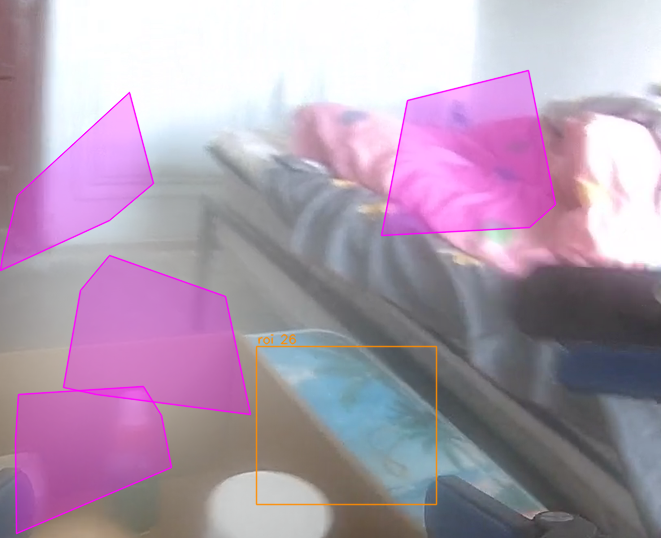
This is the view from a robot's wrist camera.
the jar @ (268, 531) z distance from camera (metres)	0.231
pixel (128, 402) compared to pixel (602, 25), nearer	pixel (128, 402)
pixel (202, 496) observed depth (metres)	0.378
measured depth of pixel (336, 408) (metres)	0.520
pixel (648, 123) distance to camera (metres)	0.819
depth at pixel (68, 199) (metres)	1.865
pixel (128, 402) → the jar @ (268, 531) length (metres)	0.125
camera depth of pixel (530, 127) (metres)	1.262
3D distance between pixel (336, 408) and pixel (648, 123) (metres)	0.663
